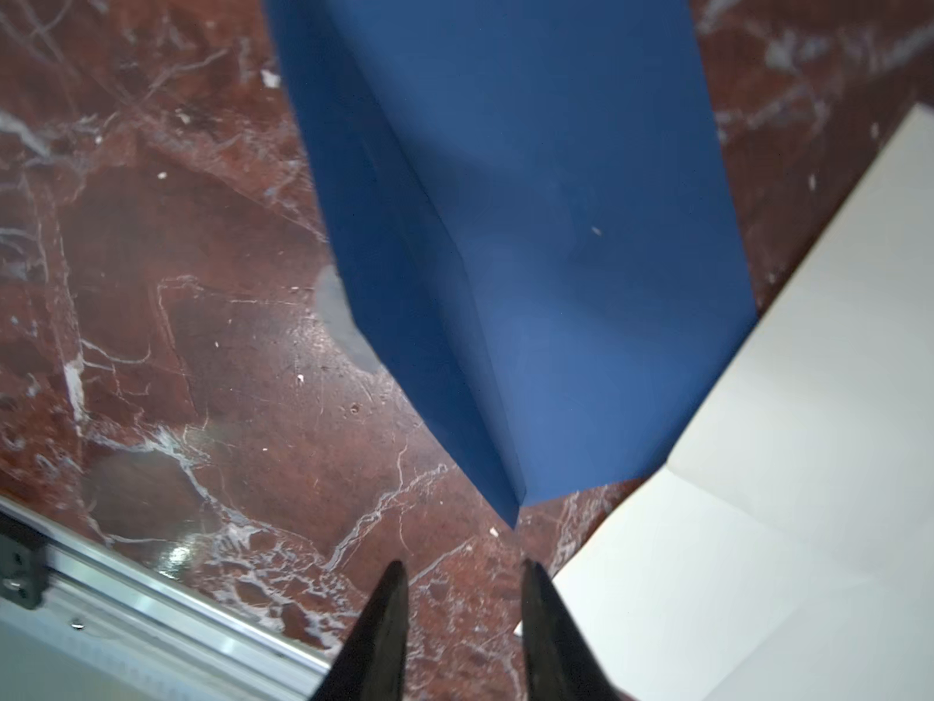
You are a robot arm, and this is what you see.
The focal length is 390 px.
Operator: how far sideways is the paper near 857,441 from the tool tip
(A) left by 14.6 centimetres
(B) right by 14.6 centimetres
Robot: (B) right by 14.6 centimetres
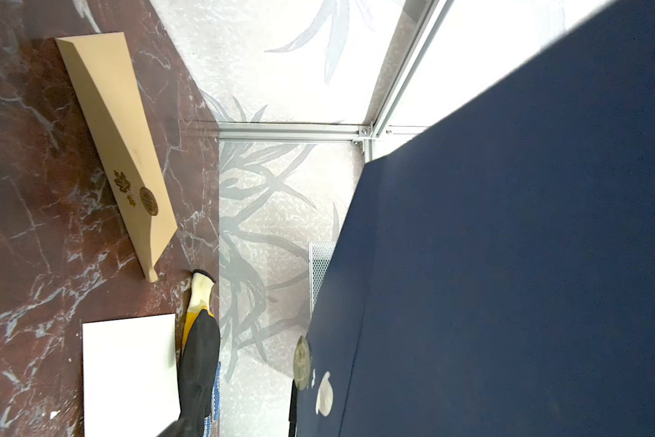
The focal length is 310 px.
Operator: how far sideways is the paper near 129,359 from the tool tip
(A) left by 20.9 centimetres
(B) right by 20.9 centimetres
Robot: (A) left by 20.9 centimetres
